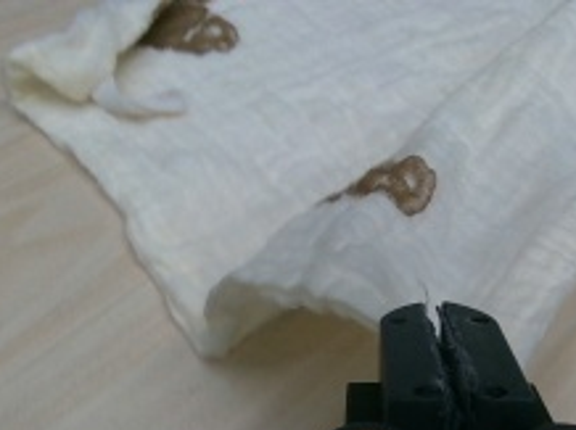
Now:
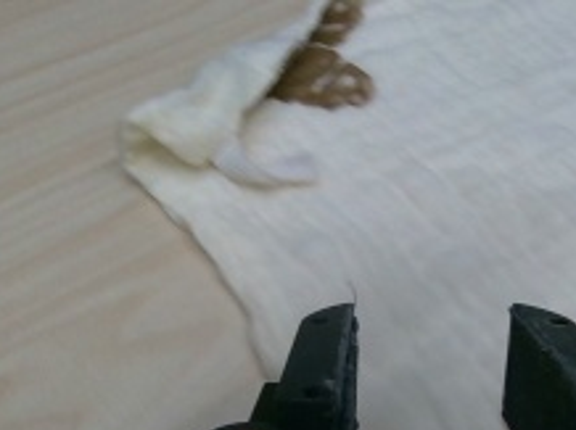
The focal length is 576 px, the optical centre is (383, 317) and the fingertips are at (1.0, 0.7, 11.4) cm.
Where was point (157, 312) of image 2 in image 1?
[45, 221]
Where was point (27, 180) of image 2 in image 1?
out of view
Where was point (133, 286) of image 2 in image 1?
[23, 201]
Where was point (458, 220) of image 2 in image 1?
[306, 138]
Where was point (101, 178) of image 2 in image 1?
out of view
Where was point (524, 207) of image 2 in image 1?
[362, 126]
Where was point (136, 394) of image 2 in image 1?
[26, 283]
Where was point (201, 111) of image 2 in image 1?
[78, 52]
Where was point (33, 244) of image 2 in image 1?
out of view
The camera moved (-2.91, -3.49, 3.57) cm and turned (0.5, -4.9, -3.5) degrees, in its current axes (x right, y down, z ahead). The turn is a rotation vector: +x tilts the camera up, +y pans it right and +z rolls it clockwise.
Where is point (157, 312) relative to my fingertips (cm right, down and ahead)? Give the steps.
Same point in image 1: (45, 221)
Lens distortion: small
With the camera's turn undone = (45, 221) rotated by (-0.5, 4.9, 3.5) degrees = (115, 212)
Parallax in y = 212 − 312 = -100 px
Pixels from centre = 212 − 317 = -105 px
Depth = (focal length × move down − pixels from centre × move ahead) / parallax = (576 × (-3.49) − (-105) × 3.57) / (-100) = (-2010.24 − (-374.85)) / (-100) = -1635.39 / (-100) = 16.4 cm
Right of the camera = (x − centre x) × depth / focal length = (157 − 383) × 16.4 / 576 = -6.4 cm
Down from the camera = (y − centre y) × depth / focal length = (312 − 317) × 16.4 / 576 = -0.1 cm
From the fingertips = (right, down, depth) − fingertips = (-6.4, -0.1, 16.4) − (1.0, 0.7, 11.4) = (-7.4, -0.8, 5.0) cm
Between the fingers? no
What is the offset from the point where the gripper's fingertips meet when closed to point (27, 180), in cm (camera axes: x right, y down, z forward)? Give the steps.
Same point in image 1: out of view, so can't triangulate
Depth by eye ≈ 18.1 cm
Right of the camera = (x − centre x) × depth / focal length = (27 − 383) × 18.1 / 576 = -11.2 cm
Down from the camera = (y − centre y) × depth / focal length = (180 − 317) × 18.1 / 576 = -4.3 cm
From the fingertips = (right, down, depth) − fingertips = (-11.2, -4.3, 18.1) − (1.0, 0.7, 11.4) = (-12.2, -5.0, 6.7) cm
Between the fingers? no
